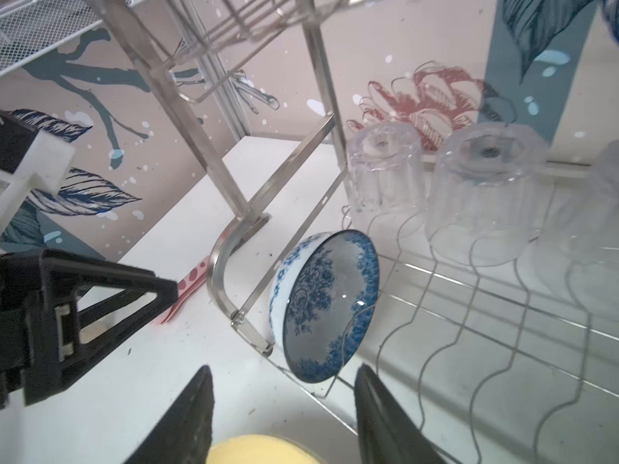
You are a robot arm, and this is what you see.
What distance is pixel 187,396 from the camera at, in cm? Just the number.
7.3
What distance is the blue-white bowl at pixel 325,306 from the camera at, in cm? Just the number.
25.5
What distance is pixel 398,65 from the camera at, in cm? Just the number.
41.4
What distance is pixel 385,77 from the camera at, in cm? Just the number.
43.6
What distance is pixel 112,124 from the camera at, in cm? Just the number.
49.8
What distance is pixel 440,87 from the camera at, in cm? Just the number.
40.5
